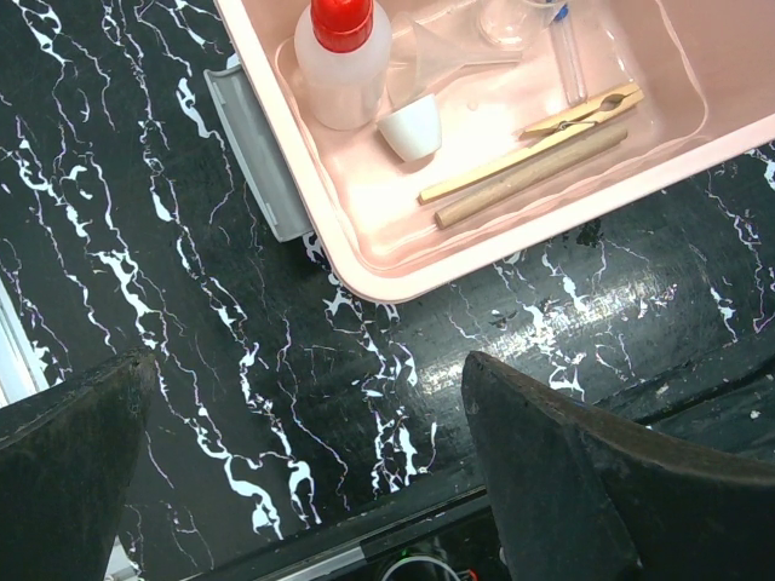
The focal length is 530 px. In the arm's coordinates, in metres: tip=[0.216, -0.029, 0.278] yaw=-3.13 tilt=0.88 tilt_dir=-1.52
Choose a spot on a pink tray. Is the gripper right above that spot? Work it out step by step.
Pink tray: pixel (728, 61)
Where the gripper would land: (327, 320)
Offset right in the image: about 0.249 m
Offset up in the image: about 0.163 m
Image right, in the arm's axes = (cos(yaw), sin(yaw)) = (cos(-3.13), sin(-3.13)) = (-1.000, -0.012)
Image up, in the arm's axes = (-sin(yaw), cos(yaw)) = (0.012, -1.000)
Move = offset right * image right + offset up * image up = 0.249 * (-1.000, -0.012) + 0.163 * (0.012, -1.000) = (-0.247, -0.166) m
Target = tip + move = (0.216, -0.029) + (-0.247, -0.166) = (-0.031, -0.195) m
Length of the move = sqrt((-0.247)^2 + (-0.166)^2) = 0.298 m
Lined up (within 0.02 m)? 0.298 >= 0.02, so no
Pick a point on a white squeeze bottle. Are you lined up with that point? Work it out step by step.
White squeeze bottle: pixel (343, 30)
Where the gripper would land: (327, 320)
Offset right in the image: about 0.012 m
Offset up in the image: about 0.160 m
Image right, in the arm's axes = (cos(yaw), sin(yaw)) = (cos(-3.13), sin(-3.13)) = (-1.000, -0.012)
Image up, in the arm's axes = (-sin(yaw), cos(yaw)) = (0.012, -1.000)
Move = offset right * image right + offset up * image up = 0.012 * (-1.000, -0.012) + 0.160 * (0.012, -1.000) = (-0.010, -0.160) m
Target = tip + move = (0.216, -0.029) + (-0.010, -0.160) = (0.206, -0.189) m
Length of the move = sqrt((-0.010)^2 + (-0.160)^2) = 0.160 m
Lined up (within 0.02 m)? 0.160 >= 0.02, so no
